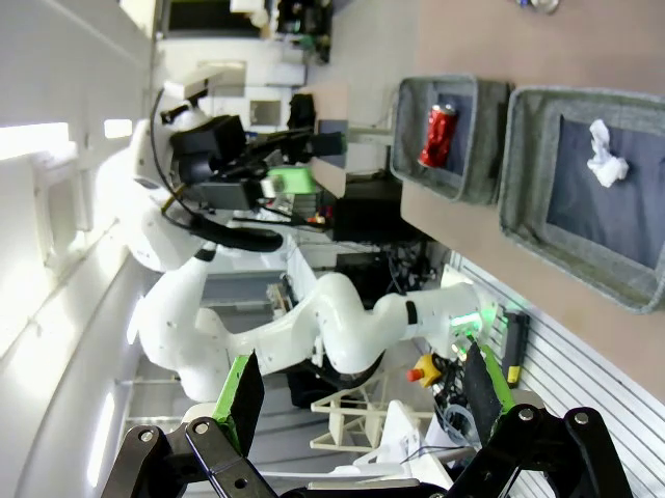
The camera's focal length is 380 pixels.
Query: Distance of the surface at (5,201) from the lens?
Result: about 1.55 m
Query: how far between the surface at (125,127) and the surface at (134,97)
Result: about 0.61 m
Query: What's the camera's distance to the surface at (136,85)?
Result: about 4.35 m
Query: Camera distance of the surface at (124,131)?
Result: about 3.94 m
Query: The surface at (55,289) or the surface at (125,127), which one's closer?
Result: the surface at (55,289)
Query: Which is nearest the camera out of the surface at (134,97) and the surface at (484,196)?
Result: the surface at (484,196)
